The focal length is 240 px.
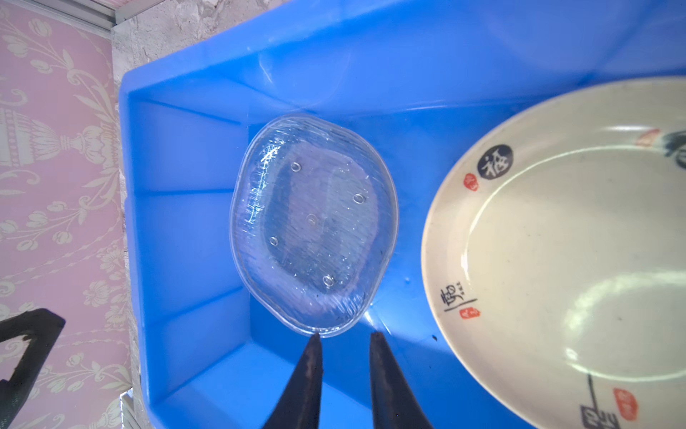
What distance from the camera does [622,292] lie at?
0.357 feet

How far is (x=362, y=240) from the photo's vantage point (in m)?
0.172

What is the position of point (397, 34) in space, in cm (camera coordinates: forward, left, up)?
(8.0, -1.7, 5.4)

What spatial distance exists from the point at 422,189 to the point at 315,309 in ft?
0.389

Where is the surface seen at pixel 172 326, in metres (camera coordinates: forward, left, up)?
(0.197, 0.141, -0.090)

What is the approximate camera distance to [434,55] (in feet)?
0.300

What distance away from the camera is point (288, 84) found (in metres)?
0.126

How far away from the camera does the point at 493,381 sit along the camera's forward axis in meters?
0.127

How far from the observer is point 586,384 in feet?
0.380

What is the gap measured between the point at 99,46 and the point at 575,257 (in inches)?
27.73

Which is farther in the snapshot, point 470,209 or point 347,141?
point 347,141

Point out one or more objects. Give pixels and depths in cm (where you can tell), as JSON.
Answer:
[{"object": "cream plate", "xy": [556, 260], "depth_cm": 12.0}, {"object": "clear glass plate", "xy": [315, 222]}]

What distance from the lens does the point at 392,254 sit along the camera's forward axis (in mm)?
167

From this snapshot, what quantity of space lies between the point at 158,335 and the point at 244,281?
0.072 metres

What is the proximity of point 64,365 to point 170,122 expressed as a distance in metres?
0.602

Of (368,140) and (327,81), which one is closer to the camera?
(327,81)

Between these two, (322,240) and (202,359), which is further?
(202,359)

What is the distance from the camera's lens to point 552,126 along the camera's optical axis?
4.35 inches
